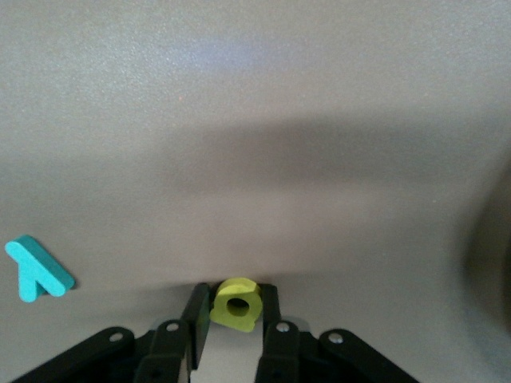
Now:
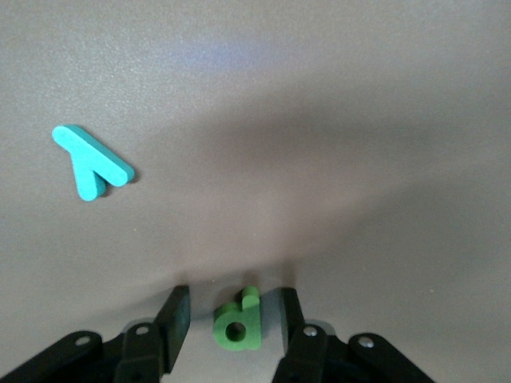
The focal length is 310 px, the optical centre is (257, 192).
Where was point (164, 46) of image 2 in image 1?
[117, 192]
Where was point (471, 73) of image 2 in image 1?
[371, 263]
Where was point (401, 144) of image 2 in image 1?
[305, 304]
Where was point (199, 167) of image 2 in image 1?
[131, 288]
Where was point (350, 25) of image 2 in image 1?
[277, 209]
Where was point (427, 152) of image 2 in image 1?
[326, 314]
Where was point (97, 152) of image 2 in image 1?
[42, 267]
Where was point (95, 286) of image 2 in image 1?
[21, 363]
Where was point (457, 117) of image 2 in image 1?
[354, 293]
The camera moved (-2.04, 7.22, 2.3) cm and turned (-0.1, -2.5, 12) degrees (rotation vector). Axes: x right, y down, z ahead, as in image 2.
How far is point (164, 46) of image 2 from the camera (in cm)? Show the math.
Match in image 1: (117, 192)
Lens distortion: small
Without the rotation = (117, 192) rotated by (0.1, 2.5, -12) degrees = (136, 219)
Parallax in y = 219 - 46 = 173 px
Pixels from centre = 219 - 192 = 27 px
Depth = (focal length × move down - pixels from centre × move ahead) / parallax = (310 × 7.22 - 27 × 2.3) / 173 = (2238.2 - 62.1) / 173 = 2176.1 / 173 = 12.6 cm
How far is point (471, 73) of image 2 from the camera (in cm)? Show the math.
Match in image 1: (371, 263)
Lens distortion: small
Without the rotation = (371, 263) rotated by (0.1, 2.5, -12) degrees = (399, 237)
Parallax in y = 237 - 73 = 164 px
Pixels from centre = 237 - 192 = 45 px
Depth = (focal length × move down - pixels from centre × move ahead) / parallax = (310 × 7.22 - 45 × 2.3) / 164 = (2238.2 - 103.5) / 164 = 2134.7 / 164 = 13.0 cm
